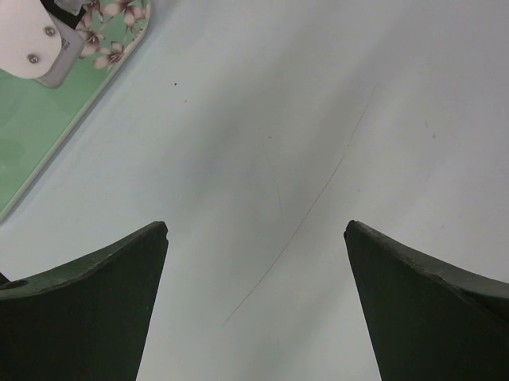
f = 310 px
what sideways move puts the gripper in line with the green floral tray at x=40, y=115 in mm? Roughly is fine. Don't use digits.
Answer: two hundred eleven millimetres to the left
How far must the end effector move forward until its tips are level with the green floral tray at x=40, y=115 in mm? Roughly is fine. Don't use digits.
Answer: one hundred sixty-six millimetres
